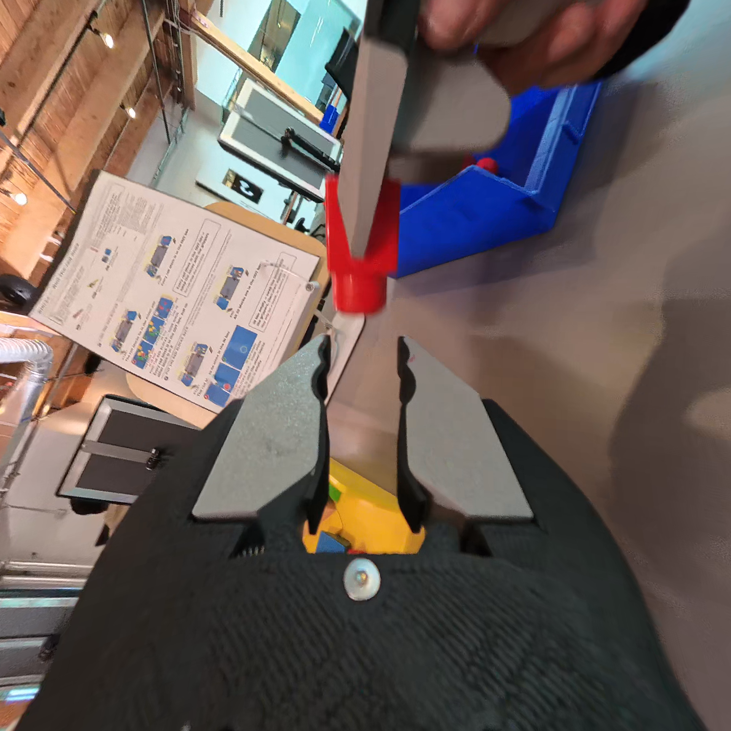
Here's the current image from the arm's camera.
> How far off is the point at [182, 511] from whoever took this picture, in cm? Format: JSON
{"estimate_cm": 6.3}
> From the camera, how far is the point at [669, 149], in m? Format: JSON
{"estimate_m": 0.207}
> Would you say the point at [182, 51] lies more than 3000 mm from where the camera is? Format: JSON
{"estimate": true}
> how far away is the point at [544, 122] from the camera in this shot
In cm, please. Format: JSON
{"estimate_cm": 32.9}
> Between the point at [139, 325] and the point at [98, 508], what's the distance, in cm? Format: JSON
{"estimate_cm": 290.3}
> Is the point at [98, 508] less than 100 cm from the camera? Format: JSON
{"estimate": false}
